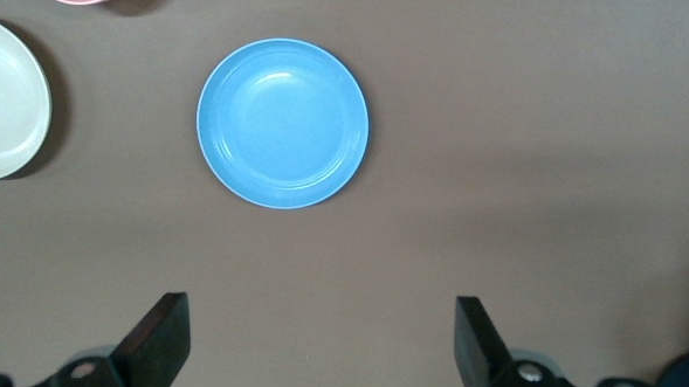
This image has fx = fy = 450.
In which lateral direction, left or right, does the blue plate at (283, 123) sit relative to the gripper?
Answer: left
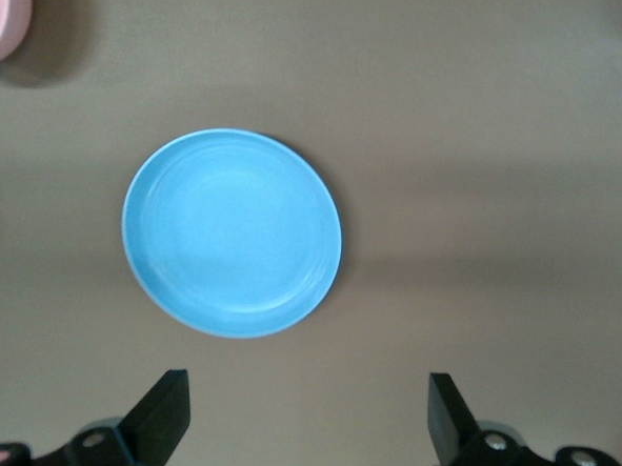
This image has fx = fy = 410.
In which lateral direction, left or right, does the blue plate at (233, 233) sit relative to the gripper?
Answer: left
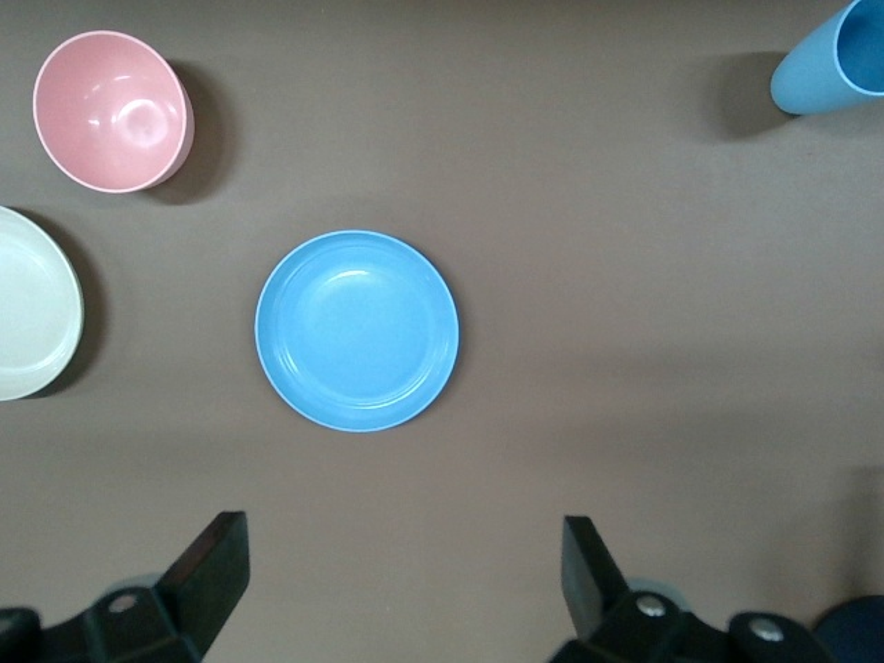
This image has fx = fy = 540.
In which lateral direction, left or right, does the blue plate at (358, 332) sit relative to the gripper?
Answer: left
